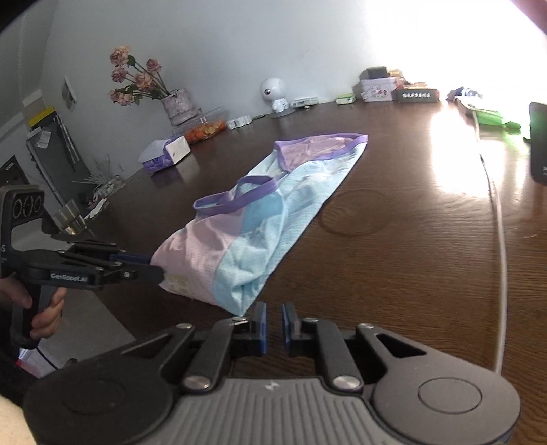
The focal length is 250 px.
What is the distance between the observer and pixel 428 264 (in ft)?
0.543

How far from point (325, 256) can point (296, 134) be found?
15.49 inches

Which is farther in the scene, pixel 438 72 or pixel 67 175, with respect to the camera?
pixel 67 175

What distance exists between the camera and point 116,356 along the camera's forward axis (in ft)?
0.198

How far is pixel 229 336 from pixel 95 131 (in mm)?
2636

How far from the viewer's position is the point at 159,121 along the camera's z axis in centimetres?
128.2

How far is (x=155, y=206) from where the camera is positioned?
1.631 feet

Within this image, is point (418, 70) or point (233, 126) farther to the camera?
point (233, 126)

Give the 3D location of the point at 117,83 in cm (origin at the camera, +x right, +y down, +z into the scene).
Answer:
(-106.2, -111.9, 121.8)

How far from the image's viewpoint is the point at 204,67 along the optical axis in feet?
2.717

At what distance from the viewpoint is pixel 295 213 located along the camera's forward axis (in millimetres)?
261

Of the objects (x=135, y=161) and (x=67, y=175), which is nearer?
(x=135, y=161)

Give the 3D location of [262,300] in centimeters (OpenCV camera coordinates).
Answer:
(-0.9, 4.2, 20.1)

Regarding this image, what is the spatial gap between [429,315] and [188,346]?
14.2cm

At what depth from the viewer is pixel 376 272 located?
0.180 metres

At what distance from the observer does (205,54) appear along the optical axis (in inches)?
30.61

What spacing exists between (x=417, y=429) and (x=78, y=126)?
318.6 cm

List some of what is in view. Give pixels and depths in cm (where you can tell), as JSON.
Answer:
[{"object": "white cable", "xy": [501, 240]}, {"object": "flower vase", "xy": [179, 104], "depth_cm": 93.3}]
